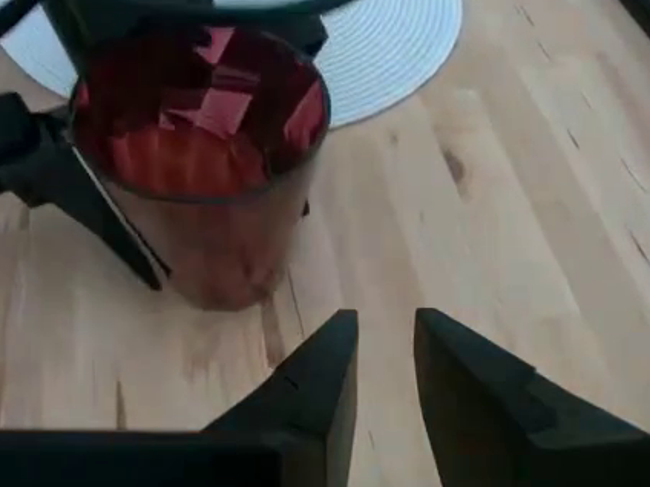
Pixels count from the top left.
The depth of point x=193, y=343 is 24.6 centimetres.
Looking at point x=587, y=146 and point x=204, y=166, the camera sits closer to point x=204, y=166.
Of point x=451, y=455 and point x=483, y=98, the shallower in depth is point x=451, y=455.
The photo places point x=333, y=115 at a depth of 33.5 centimetres.
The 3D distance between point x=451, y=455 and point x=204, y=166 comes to 16.7 centimetres.
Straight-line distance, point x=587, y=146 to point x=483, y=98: 8.0 centimetres.
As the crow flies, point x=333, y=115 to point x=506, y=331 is 17.6 centimetres.
